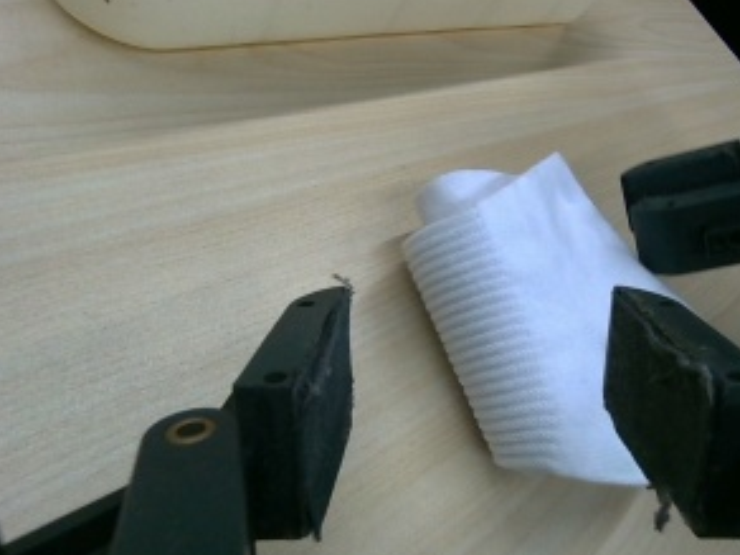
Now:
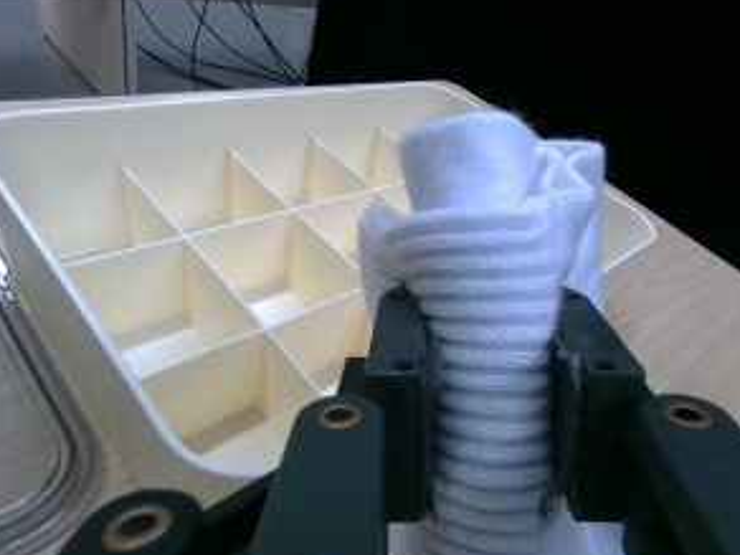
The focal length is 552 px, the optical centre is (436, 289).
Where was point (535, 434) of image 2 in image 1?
moved
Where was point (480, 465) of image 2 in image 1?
moved
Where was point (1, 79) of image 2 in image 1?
out of view
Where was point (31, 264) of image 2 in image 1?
out of view
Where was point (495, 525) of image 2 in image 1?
moved
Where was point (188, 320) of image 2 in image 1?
out of view
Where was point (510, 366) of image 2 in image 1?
moved
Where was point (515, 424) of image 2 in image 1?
moved
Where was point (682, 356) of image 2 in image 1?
[653, 92]
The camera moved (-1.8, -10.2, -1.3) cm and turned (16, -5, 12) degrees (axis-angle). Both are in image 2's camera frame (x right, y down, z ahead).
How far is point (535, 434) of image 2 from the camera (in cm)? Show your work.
In image 1: it moved, so can't triangulate
Depth by eye ~ 8.6 cm
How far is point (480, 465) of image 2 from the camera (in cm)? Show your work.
In image 1: it moved, so can't triangulate
Depth by eye ~ 8.5 cm
